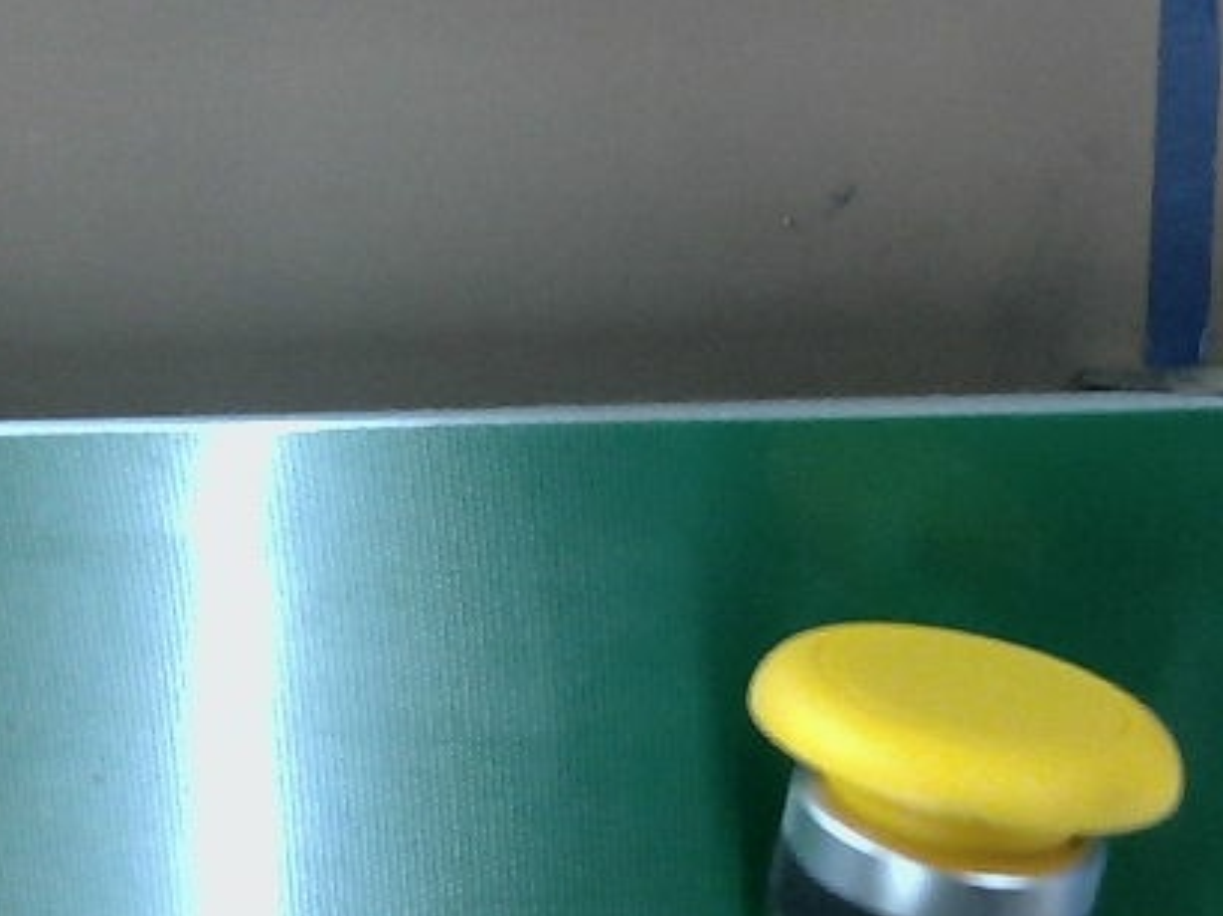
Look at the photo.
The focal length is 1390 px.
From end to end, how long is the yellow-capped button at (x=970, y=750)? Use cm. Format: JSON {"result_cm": 4.3}
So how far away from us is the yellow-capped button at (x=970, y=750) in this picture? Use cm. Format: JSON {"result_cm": 13.0}
